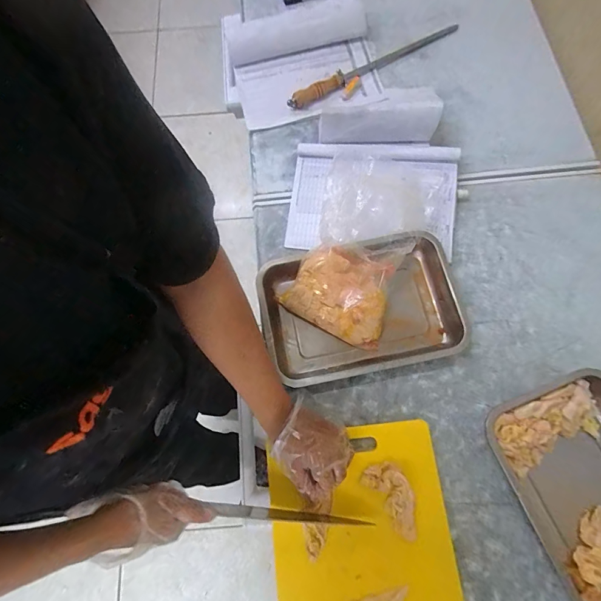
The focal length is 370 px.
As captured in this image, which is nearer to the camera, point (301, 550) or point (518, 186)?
point (301, 550)

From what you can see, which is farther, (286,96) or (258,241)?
(286,96)

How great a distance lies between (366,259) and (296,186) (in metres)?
0.22

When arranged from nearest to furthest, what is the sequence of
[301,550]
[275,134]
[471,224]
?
1. [301,550]
2. [471,224]
3. [275,134]

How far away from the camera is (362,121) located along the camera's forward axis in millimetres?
692

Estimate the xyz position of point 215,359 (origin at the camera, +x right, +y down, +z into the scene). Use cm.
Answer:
(-10.4, 7.2, 45.2)

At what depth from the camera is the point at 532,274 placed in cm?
65.8

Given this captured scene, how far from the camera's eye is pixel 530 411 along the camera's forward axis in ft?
1.77

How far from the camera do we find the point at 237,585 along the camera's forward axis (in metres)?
1.23

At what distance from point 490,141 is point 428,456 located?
2.066 ft

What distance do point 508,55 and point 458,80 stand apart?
0.424 feet

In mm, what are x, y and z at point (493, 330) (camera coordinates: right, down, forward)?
(324, 50, 622)

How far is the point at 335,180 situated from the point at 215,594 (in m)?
1.36

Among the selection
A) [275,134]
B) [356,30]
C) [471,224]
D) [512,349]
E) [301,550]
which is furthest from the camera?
[356,30]

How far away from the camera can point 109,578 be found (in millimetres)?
1233

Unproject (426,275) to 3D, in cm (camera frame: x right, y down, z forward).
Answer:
(22.0, -4.4, 64.6)

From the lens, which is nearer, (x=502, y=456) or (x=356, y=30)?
(x=502, y=456)

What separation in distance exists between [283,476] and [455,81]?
88.2cm

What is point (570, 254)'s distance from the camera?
2.194ft

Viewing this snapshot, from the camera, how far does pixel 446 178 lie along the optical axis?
0.67m

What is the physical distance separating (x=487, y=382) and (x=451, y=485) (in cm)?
16.9

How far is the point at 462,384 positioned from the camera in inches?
23.36

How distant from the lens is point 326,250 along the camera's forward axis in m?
0.60
